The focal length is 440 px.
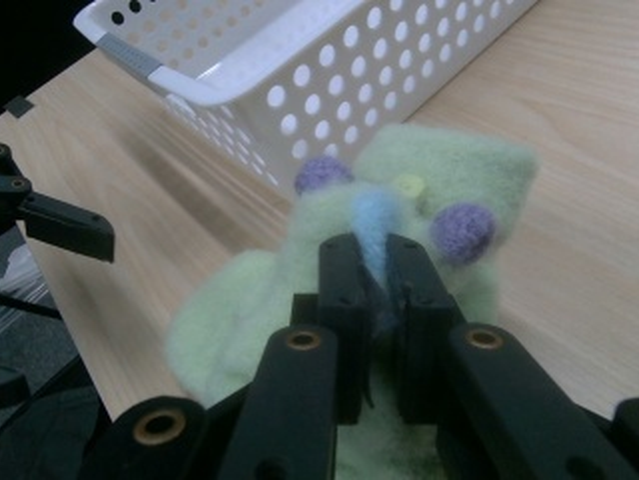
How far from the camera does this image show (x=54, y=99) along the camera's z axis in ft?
1.414

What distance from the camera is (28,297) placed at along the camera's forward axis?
1.274 m

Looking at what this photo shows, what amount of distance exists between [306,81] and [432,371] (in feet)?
0.478

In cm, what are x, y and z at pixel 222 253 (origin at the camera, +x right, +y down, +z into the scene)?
(-5.3, 0.7, 23.8)

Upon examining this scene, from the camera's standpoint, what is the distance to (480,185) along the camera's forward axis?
4.18 inches

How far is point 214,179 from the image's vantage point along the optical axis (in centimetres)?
27.7

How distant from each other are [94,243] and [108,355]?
61 mm

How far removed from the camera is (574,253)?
0.575ft

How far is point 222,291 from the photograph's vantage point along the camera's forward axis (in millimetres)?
187

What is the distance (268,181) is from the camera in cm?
23.6

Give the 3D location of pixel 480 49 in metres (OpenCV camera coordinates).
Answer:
(0.096, -0.114, 0.256)

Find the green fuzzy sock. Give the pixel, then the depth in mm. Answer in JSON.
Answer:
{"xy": [424, 189], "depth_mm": 110}

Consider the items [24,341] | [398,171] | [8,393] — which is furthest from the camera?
[24,341]

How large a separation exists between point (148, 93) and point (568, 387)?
1.210ft

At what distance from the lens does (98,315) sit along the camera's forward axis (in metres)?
0.241

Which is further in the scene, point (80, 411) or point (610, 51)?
point (80, 411)

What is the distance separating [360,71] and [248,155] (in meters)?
0.069

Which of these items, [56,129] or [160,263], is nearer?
[160,263]
